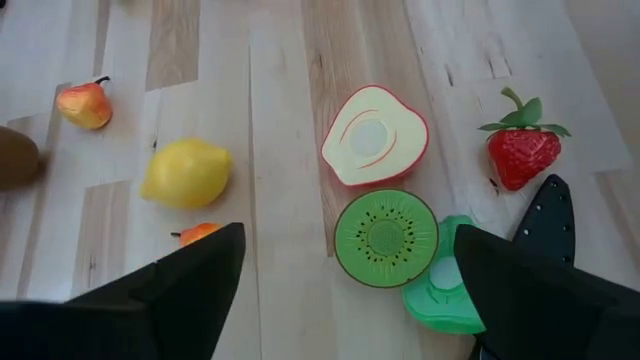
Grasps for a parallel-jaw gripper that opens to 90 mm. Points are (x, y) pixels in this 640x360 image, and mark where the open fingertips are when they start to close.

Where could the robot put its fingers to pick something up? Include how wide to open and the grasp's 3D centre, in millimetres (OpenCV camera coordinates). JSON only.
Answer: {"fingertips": [[477, 178], [543, 118]], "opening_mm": 53, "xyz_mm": [108, -19, 184]}

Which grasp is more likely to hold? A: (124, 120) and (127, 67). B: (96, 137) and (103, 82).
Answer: B

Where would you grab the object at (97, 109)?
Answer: [[74, 140], [118, 82]]

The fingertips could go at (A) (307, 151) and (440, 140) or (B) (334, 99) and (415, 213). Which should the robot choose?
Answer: A

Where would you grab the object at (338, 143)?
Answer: [[308, 159], [440, 144]]

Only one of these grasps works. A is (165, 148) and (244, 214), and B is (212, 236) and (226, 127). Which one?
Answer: A

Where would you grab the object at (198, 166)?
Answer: [[152, 228], [238, 134]]

